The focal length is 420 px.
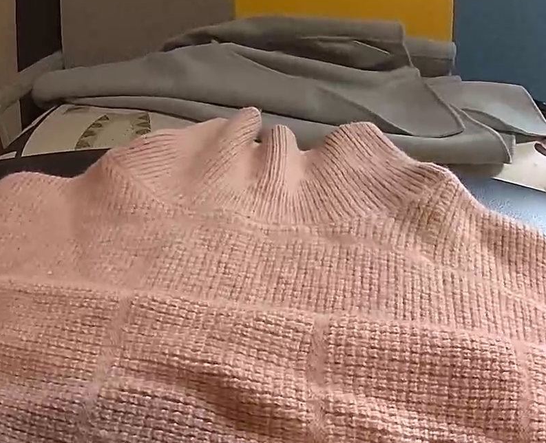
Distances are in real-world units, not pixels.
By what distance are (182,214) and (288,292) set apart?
0.211 feet

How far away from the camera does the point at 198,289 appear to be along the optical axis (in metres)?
0.142

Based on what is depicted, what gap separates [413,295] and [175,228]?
0.319 ft

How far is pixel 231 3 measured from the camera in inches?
26.67

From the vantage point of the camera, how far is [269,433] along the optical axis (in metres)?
0.099

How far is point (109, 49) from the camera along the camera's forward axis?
0.752 m

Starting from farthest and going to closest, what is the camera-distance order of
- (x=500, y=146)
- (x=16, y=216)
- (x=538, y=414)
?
1. (x=500, y=146)
2. (x=16, y=216)
3. (x=538, y=414)

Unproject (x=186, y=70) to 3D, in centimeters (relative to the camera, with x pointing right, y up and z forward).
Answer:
(-11.9, 22.7, 58.7)

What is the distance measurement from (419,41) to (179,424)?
679 millimetres

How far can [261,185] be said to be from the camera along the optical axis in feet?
0.665

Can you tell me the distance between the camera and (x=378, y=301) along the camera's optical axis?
13.8 cm

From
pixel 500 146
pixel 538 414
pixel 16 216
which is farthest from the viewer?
pixel 500 146

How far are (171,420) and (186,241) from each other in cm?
8.0

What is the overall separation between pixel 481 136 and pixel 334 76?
0.741ft

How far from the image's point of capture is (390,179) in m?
0.202

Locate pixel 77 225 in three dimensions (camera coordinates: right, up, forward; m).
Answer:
(-0.088, 0.002, 0.178)

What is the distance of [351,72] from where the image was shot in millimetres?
591

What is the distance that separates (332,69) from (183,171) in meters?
0.447

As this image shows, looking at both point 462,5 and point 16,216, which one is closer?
point 16,216

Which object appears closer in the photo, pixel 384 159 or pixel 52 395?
pixel 52 395

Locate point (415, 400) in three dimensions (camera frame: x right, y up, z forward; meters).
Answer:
(0.041, -0.049, 0.107)

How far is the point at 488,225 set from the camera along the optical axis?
17.5cm

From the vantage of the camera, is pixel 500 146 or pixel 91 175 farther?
pixel 500 146
